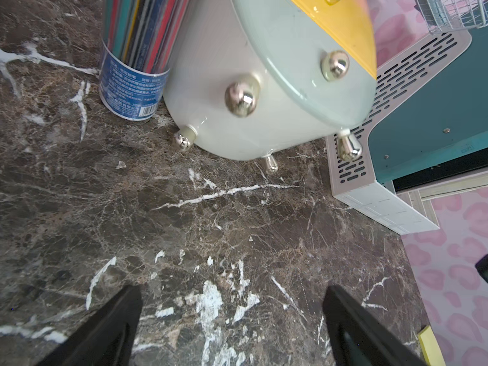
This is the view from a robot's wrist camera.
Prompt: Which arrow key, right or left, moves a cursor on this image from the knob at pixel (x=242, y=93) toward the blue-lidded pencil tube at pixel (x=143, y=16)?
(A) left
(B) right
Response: (A) left

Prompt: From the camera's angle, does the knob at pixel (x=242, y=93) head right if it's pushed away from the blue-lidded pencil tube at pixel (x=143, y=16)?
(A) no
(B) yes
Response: (B) yes

